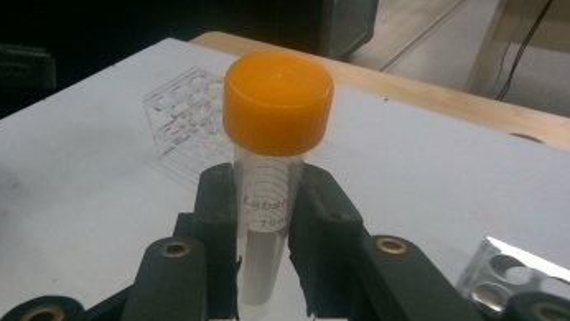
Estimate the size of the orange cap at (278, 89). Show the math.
Physical size ≈ 2.2 cm
Opposite edges: (275, 156), (281, 52)
Apparent size = √((281 − 275)² + (156 − 52)²) = 104 px
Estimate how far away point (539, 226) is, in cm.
29.3
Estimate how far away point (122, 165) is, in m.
0.395
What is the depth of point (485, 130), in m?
0.385
